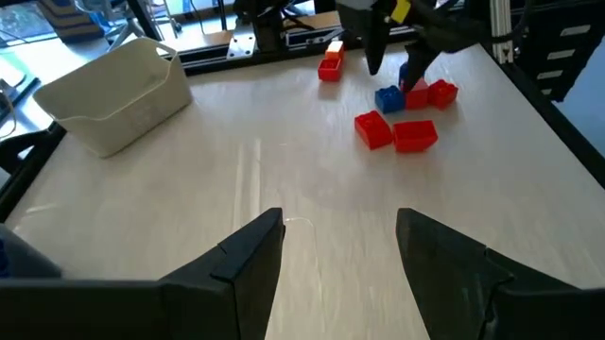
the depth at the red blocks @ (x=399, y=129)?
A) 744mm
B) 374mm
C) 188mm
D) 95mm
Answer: B
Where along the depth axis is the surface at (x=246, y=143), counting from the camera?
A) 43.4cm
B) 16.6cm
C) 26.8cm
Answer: A
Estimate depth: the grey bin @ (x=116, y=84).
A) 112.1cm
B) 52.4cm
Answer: B
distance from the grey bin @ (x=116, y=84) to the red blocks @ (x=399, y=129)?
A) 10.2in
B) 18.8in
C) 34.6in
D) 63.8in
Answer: B
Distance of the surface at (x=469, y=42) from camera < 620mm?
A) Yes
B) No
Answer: A
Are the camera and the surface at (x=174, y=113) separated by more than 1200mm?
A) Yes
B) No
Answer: B
